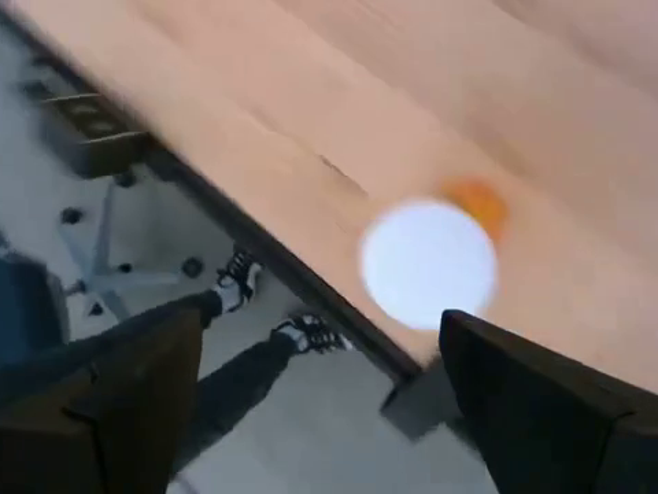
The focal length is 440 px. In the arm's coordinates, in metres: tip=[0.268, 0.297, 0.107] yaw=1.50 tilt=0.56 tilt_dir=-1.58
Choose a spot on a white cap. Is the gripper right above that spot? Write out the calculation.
White cap: at (429, 262)
Where the gripper would land: (396, 256)
Error right in the picture ≈ 0.011 m
Error up in the picture ≈ -0.001 m
Picture right, in the arm's axes = (cos(yaw), sin(yaw)) = (cos(1.50), sin(1.50)) = (0.071, 0.997)
Picture up, in the arm's axes = (-sin(yaw), cos(yaw)) = (-0.997, 0.071)
Move = error right × picture right + error up × picture up = 0.011 × (0.071, 0.997) + (-0.001) × (-0.997, 0.071) = (0.002, 0.011) m
New position = tip + move = (0.268, 0.297) + (0.002, 0.011) = (0.270, 0.308) m
Distance to move = √(0.002² + 0.011²) = 0.011 m
Lined up (within 0.02 m)? 0.011 < 0.02, so yes
